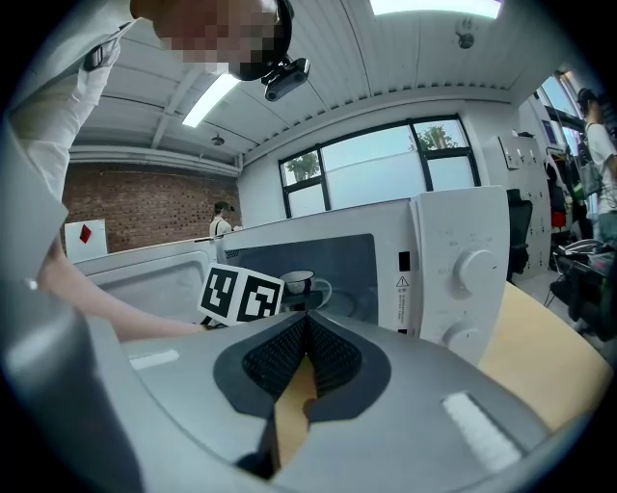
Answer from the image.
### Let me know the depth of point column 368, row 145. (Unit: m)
2.162 m.

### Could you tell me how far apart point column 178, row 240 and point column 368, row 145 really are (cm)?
376.9 cm.

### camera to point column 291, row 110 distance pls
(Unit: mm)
1866 mm.

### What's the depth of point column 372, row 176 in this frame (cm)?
223.7 cm.

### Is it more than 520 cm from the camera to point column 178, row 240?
No.

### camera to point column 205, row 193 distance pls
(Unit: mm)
2589 mm.

